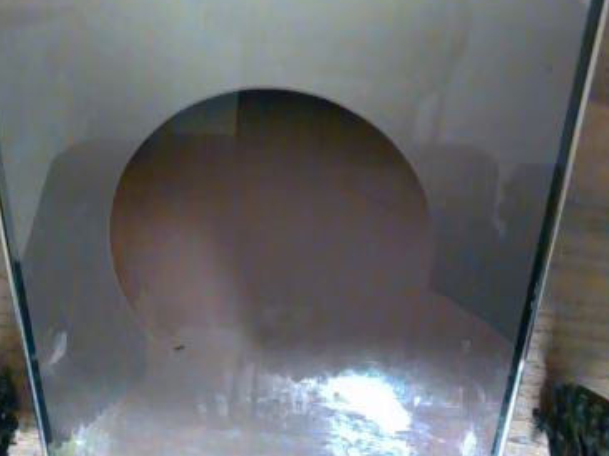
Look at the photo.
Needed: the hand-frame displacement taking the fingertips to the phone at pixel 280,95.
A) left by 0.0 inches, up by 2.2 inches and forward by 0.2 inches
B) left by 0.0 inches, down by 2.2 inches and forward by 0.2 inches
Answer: A
